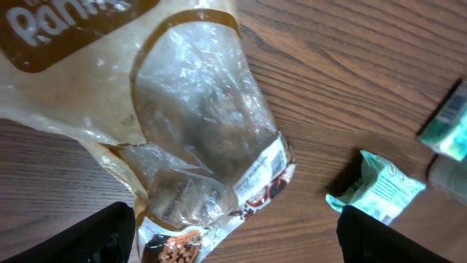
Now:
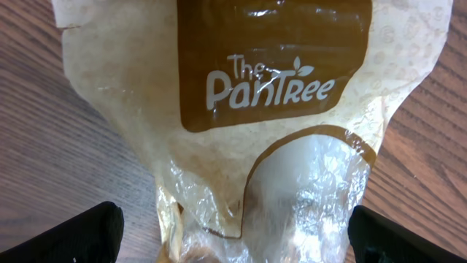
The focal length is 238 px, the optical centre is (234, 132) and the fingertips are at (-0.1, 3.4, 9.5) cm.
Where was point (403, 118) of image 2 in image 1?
[273, 14]
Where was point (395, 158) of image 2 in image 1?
[283, 53]
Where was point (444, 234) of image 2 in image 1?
[350, 108]
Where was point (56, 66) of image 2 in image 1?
out of view
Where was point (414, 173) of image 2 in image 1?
[304, 61]
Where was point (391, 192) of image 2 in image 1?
[293, 84]
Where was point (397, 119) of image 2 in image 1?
[268, 17]
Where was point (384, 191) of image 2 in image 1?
[287, 84]
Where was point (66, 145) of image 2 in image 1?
out of view
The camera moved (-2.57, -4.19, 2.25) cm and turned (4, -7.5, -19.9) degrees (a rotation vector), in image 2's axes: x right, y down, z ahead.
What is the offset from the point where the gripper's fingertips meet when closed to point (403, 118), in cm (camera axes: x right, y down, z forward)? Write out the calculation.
In image 1: (273, 14)
Lens distortion: small
With the camera's turn undone = (273, 14) rotated by (-4, 7.5, 19.9) degrees = (340, 55)
Shift in x = 340 - 403 = -63 px
Pixels from centre = 340 - 234 = 106 px
Depth = (focal length · move right - pixels from centre · move ahead) / shift = (238 · (-2.57) - 106 · 2.25) / (-63) = (-611.66 - 238.5) / (-63) = -850.16 / (-63) = 13.5 cm
Right of the camera = (x - centre x) · depth / focal length = (403 - 234) · 13.5 / 238 = 9.6 cm
Down from the camera = (y - centre y) · depth / focal length = (118 - 132) · 13.5 / 238 = -0.8 cm
From the fingertips = (right, down, depth) - fingertips = (9.6, -0.8, 13.5) - (-0.1, 3.4, 9.5) = (9.7, -4.2, 4.0) cm
Would the fingertips close on that exact spot? no
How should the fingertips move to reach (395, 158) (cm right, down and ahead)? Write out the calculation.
In image 1: (283, 53)
Lens distortion: small
With the camera's turn undone = (283, 53) rotated by (-4, 7.5, 19.9) degrees = (337, 95)
Shift in y = 95 - 158 = -63 px
Pixels from centre = 95 - 132 = -37 px
Depth = (focal length · move down - pixels from centre · move ahead) / shift = (238 · (-4.19) - (-37) · 2.25) / (-63) = (-997.22 - (-83.25)) / (-63) = -913.97 / (-63) = 14.5 cm
Right of the camera = (x - centre x) · depth / focal length = (395 - 234) · 14.5 / 238 = 9.8 cm
Down from the camera = (y - centre y) · depth / focal length = (158 - 132) · 14.5 / 238 = 1.6 cm
From the fingertips = (right, down, depth) - fingertips = (9.8, 1.6, 14.5) - (-0.1, 3.4, 9.5) = (9.9, -1.8, 5.0) cm
Would the fingertips close on that exact spot? no
